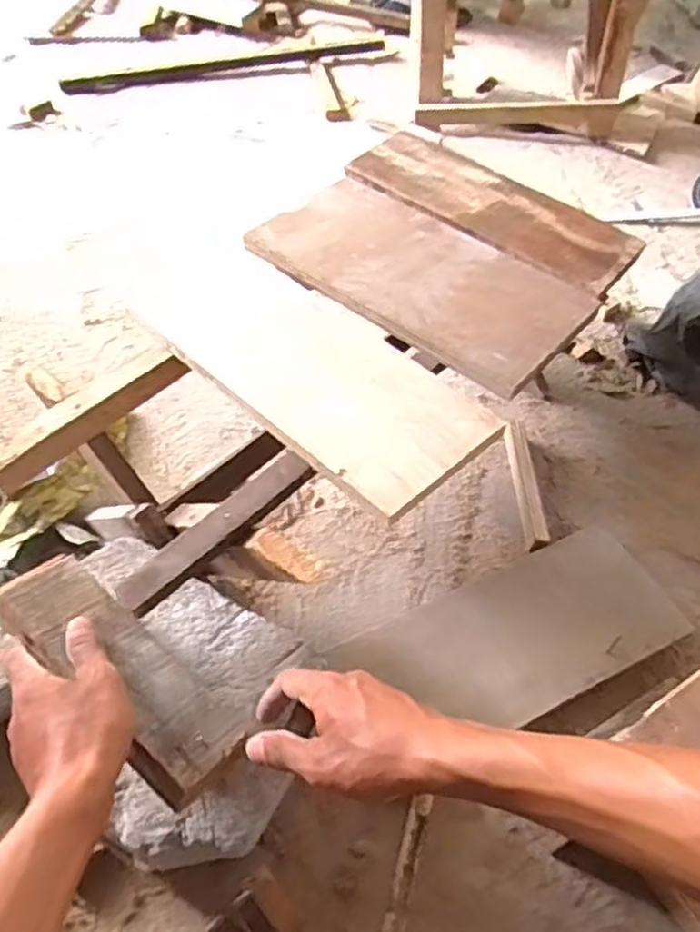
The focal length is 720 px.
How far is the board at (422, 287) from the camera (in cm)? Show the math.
Endpoints: (279, 215), (558, 353)
Physical span ≈ 32.7 cm
Apparent span = √((558 - 279)² + (353 - 215)²) = 311 px
Depth = focal length · physical span / apparent span = 720 · 32.7 / 311 = 75.7 cm
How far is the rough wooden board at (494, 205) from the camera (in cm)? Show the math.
Endpoints: (368, 150), (627, 271)
Physical span ≈ 33.5 cm
Apparent span = √((627 - 368)² + (271 - 150)²) = 286 px
Depth = focal length · physical span / apparent span = 720 · 33.5 / 286 = 84.3 cm
